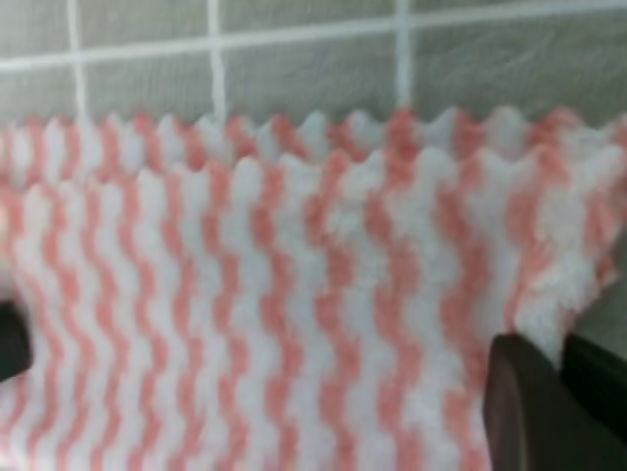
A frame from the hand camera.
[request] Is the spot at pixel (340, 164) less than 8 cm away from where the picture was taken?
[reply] Nope.
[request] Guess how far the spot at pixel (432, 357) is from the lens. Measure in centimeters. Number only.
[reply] 13.4
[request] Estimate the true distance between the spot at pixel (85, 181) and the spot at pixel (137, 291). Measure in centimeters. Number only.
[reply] 3.6
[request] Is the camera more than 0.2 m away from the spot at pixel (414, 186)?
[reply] Nope.
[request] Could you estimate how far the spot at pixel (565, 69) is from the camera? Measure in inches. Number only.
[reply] 4.4
